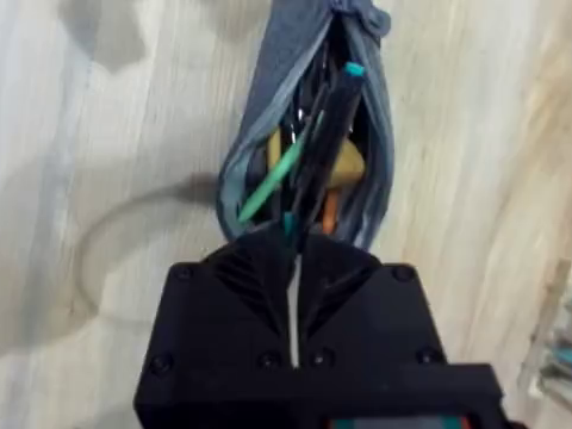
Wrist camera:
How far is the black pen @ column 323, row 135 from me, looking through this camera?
0.178m
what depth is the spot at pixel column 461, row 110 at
0.378m
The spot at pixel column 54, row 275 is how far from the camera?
0.360m
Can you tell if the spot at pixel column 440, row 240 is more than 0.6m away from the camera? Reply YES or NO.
NO
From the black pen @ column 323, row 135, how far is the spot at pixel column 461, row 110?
0.250m
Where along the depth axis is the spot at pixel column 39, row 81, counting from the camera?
0.343m
